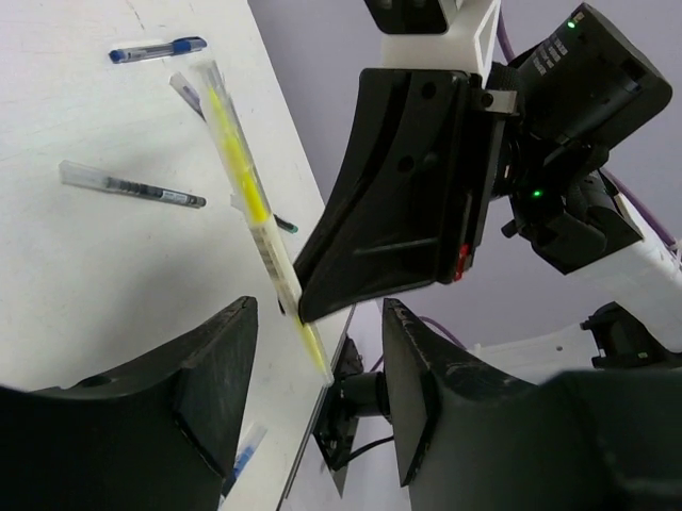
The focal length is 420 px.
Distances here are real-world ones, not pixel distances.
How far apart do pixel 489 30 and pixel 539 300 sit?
70.3 cm

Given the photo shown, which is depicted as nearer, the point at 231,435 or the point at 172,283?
the point at 231,435

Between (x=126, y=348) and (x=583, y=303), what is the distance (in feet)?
2.537

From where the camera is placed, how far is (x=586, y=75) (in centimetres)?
21.0

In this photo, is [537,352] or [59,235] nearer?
[59,235]

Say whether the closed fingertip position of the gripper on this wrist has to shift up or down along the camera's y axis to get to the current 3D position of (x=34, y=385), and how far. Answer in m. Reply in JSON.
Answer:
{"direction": "down", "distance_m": 0.055}

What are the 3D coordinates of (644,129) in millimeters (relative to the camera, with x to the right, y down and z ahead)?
(422, -177, 561)

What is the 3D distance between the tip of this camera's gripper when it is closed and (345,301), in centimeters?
4.3

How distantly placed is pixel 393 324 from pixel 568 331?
444 mm

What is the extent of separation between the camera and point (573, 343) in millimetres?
463

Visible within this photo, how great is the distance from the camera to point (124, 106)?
338 mm

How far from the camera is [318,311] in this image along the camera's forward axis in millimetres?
179

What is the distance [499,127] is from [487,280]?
0.650 m

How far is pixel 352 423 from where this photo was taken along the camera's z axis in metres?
0.619

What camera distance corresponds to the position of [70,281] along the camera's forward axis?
266 mm

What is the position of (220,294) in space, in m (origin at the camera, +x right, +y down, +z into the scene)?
(-0.110, 0.034, 0.407)

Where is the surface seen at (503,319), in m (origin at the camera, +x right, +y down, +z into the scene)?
(0.336, 0.119, 0.820)

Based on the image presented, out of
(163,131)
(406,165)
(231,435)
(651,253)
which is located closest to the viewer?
(231,435)

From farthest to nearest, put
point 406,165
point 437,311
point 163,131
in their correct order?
point 437,311 > point 163,131 > point 406,165

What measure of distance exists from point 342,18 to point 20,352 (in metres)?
0.613

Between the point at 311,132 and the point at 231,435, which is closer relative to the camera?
the point at 231,435

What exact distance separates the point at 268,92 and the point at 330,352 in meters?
0.391

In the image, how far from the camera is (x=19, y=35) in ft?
0.877

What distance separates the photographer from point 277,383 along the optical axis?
47.2cm

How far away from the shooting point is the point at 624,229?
10.97 inches

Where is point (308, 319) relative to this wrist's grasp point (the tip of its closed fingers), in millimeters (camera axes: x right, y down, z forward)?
(-5, 9, 27)

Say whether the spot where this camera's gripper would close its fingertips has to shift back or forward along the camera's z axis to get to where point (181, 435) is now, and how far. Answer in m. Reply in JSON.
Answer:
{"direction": "back", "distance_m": 0.072}
